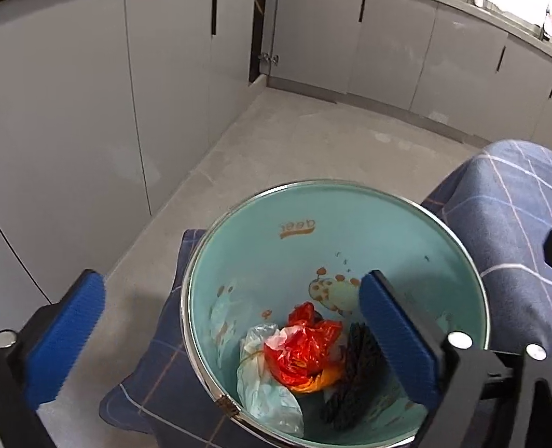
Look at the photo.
Point (414, 285) from point (106, 411), distance? I need it in cm.
Answer: 43.5 centimeters
Straight-line distance, point (477, 297) to point (118, 140)? I need it in cm.
Answer: 66.8 centimeters
Is point (118, 140) nearer to the point the photo was taken from than point (207, 324)? Yes or no?
Answer: no
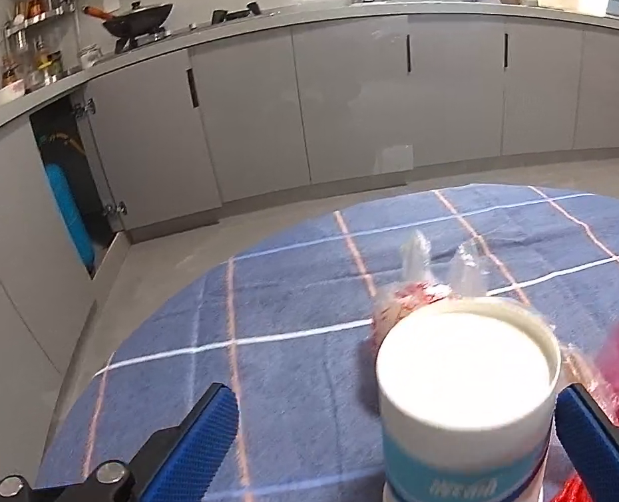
Point (273, 135) from point (108, 193), distance? I need it in cm.
Answer: 73.1 centimeters
Straight-line distance, point (494, 164) to point (97, 86)? I need it in cm.
Answer: 171.6 centimeters
